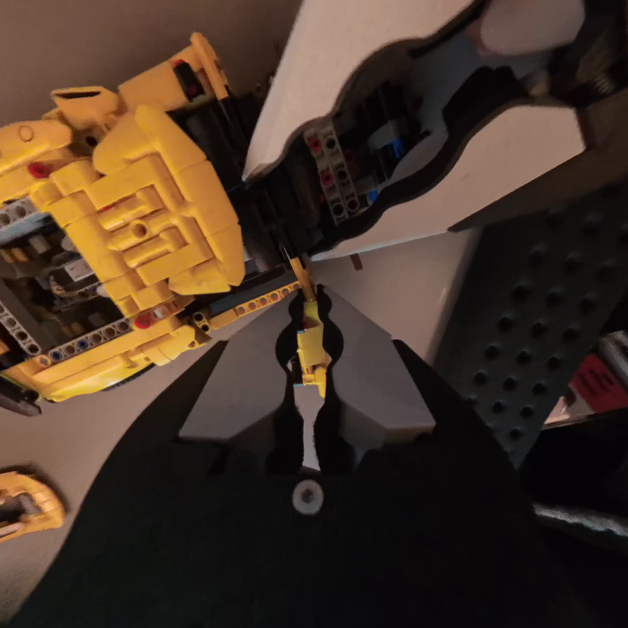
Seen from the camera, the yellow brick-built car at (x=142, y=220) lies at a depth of 10 cm.
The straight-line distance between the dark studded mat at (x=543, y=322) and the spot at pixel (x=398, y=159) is 14 cm.
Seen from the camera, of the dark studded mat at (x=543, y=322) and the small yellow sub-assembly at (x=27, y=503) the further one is the small yellow sub-assembly.
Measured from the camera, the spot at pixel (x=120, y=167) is 9 cm away.
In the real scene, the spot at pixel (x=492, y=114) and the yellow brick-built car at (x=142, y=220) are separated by 12 cm, point to point.
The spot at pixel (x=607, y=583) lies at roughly 21 cm from the camera.
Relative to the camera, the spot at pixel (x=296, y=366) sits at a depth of 16 cm.
